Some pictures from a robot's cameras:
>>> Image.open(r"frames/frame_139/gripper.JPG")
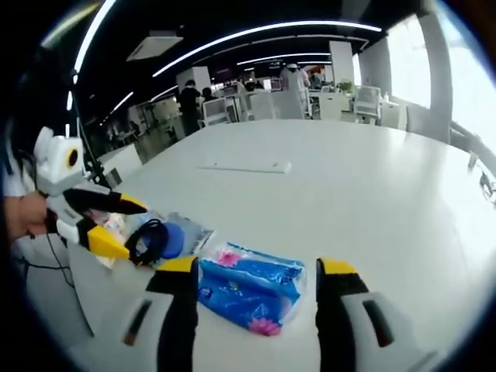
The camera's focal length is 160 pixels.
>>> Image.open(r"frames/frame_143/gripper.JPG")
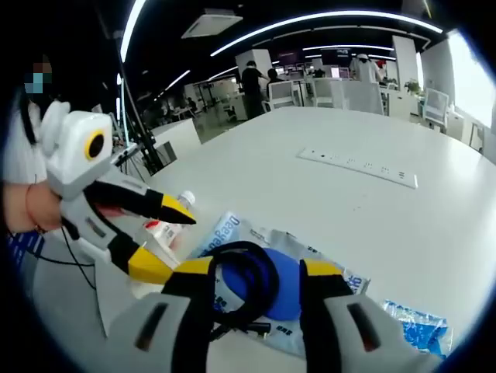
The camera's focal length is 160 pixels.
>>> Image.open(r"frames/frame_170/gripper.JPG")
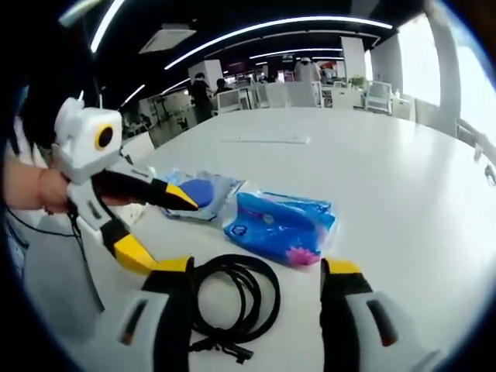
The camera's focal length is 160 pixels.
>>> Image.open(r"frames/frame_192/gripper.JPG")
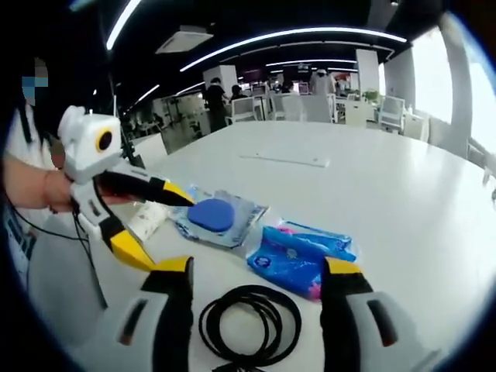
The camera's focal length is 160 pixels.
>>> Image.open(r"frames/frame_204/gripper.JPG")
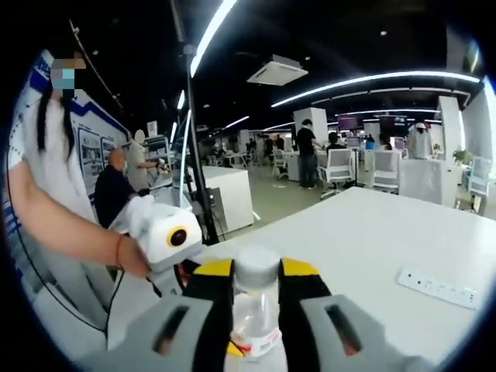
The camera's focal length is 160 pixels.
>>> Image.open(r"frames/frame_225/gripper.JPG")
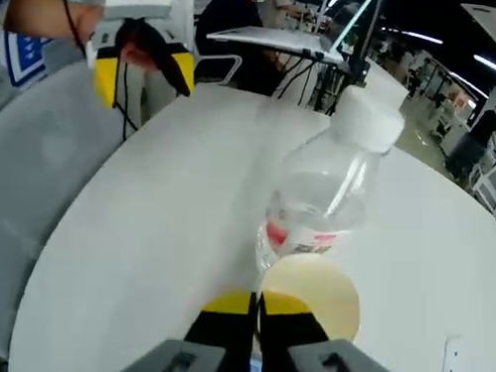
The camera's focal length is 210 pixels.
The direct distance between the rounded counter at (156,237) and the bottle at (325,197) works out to 176 millimetres.
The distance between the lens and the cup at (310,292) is 99 millimetres.
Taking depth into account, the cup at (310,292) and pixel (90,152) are 330 millimetres apart.
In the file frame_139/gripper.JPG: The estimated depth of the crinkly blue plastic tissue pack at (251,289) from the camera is 172 millimetres.
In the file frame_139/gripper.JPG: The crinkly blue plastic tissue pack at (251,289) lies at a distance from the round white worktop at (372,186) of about 334 millimetres.
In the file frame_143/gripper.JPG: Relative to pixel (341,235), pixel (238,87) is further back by 4259 millimetres.
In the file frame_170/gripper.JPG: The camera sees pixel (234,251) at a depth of 201 millimetres.
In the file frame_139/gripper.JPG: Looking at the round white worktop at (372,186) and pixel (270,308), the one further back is the round white worktop at (372,186).
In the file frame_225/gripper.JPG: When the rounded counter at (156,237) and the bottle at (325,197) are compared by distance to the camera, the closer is the bottle.
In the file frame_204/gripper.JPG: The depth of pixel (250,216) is 2143 millimetres.
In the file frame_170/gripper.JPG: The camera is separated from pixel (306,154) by 379 millimetres.
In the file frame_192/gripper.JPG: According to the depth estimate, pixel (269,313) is 146 millimetres from the camera.
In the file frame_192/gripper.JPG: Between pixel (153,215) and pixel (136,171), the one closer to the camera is pixel (136,171).
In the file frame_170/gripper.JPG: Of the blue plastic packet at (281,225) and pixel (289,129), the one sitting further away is pixel (289,129).
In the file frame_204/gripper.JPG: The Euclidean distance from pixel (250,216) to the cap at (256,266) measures 2069 millimetres.
